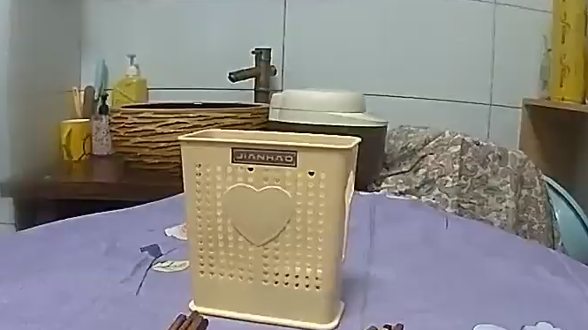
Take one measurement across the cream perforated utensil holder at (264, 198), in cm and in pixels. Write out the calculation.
Actual size ≈ 13.3 cm
Edge pixels: (186, 224), (346, 233)
Size in the image = √((346 - 186)² + (233 - 224)²) = 160 px
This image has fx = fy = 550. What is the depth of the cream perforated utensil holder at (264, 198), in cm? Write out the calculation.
Depth = focal length · actual size / size in the image = 550 · 13.3 / 160 = 45.7 cm
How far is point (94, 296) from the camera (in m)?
0.489
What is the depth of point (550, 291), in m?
0.522
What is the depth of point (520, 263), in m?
0.605
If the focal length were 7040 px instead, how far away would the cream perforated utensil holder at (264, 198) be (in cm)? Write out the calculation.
Depth = focal length · actual size / size in the image = 7040 · 13.3 / 160 = 585.2 cm
